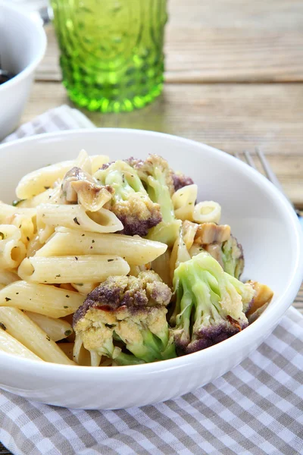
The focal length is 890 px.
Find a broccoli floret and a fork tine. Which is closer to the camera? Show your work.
Broccoli floret: at (127, 319), depth ≈ 33.4 cm
Fork tine: at (268, 169), depth ≈ 50.9 cm
Depths: 33.4 < 50.9
Closer: broccoli floret
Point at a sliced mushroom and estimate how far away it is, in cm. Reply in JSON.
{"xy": [85, 190], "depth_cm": 35.0}
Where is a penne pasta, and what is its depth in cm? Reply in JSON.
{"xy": [103, 246], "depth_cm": 35.8}
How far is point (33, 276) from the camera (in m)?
0.352
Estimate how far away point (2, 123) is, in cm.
48.7
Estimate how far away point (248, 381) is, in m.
0.376
